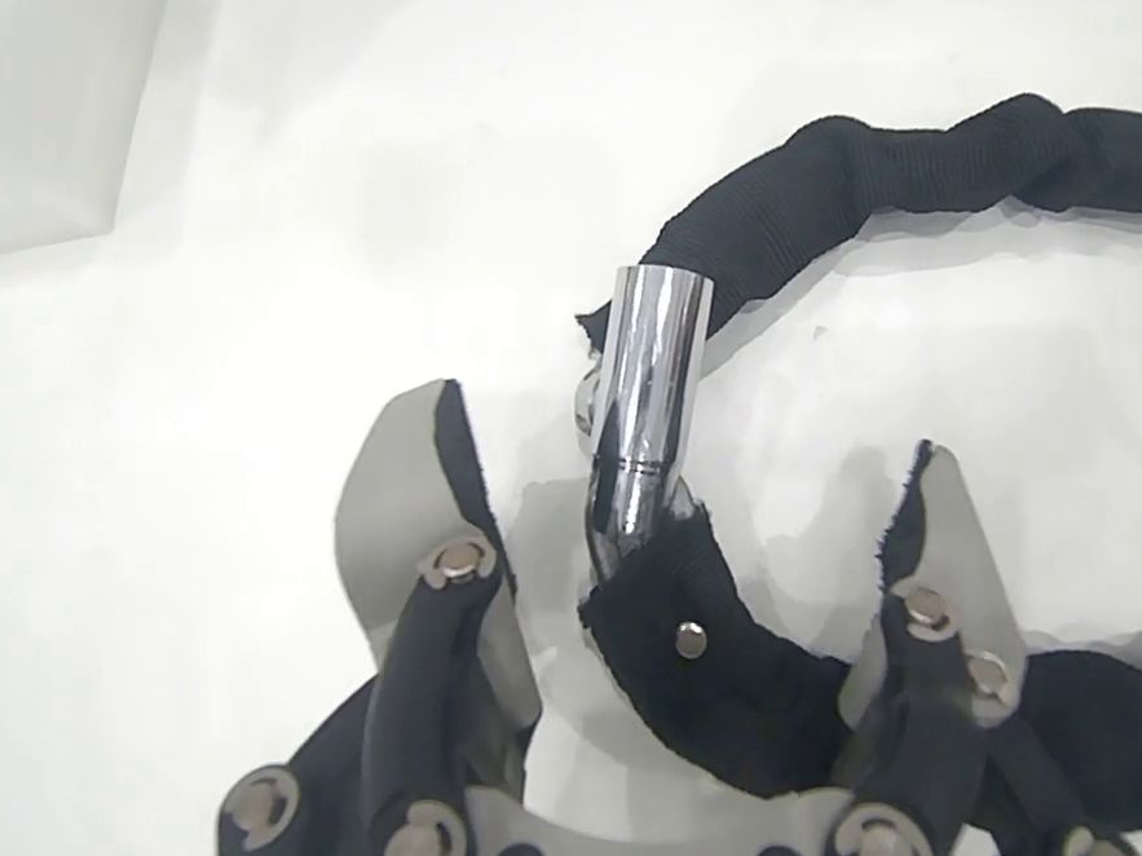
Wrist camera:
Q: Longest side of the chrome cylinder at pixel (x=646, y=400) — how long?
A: 0.055 meters.
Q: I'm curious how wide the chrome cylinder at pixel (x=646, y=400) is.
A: 0.018 meters.
